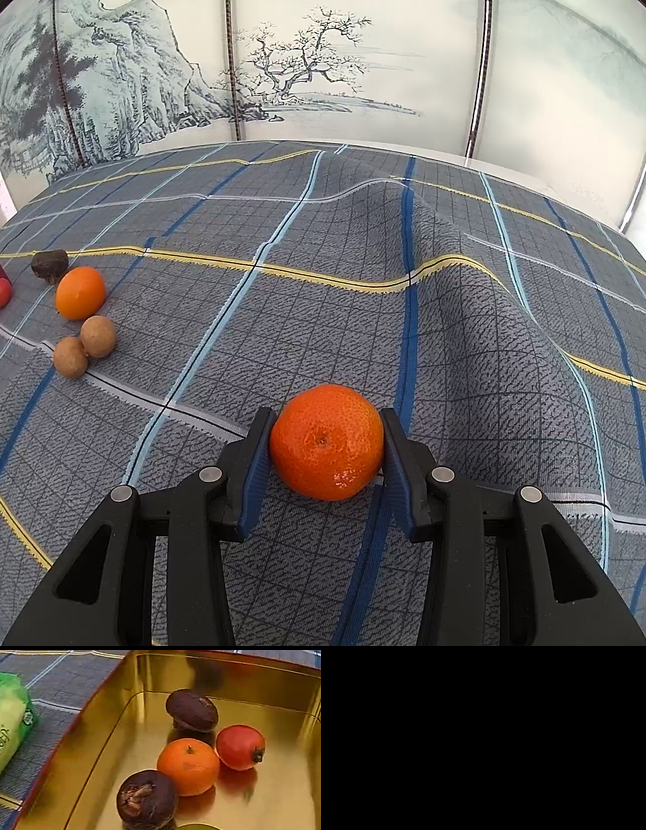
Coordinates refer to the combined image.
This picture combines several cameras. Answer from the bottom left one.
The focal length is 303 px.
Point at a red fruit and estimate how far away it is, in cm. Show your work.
Location: (241, 748)
Edges: (240, 724), (240, 771)
Size in pixels = 771 - 724 = 47 px
Physical size: about 3.1 cm
Distance from the camera = focal length * physical size / size in pixels = 303 * 3.1 / 47 = 20.0 cm
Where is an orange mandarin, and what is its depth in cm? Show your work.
Location: (189, 767)
Edges: (170, 742), (210, 789)
Size in pixels = sqrt((210 - 170)^2 + (789 - 742)^2) = 62 px
Physical size: about 3.8 cm
Distance from the camera = focal length * physical size / size in pixels = 303 * 3.8 / 62 = 18.6 cm
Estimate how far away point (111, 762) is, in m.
0.213
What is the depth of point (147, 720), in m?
0.246
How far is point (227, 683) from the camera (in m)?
0.255
